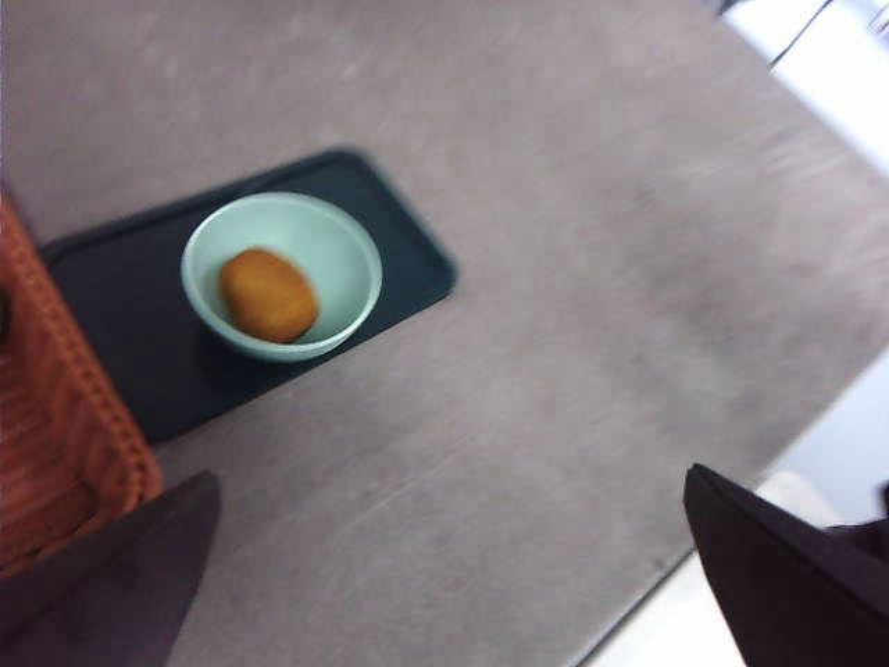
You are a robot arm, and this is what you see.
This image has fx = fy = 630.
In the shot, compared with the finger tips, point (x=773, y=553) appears lower.
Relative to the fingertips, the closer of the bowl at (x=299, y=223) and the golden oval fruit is the golden oval fruit.
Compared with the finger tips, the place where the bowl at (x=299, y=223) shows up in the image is higher.
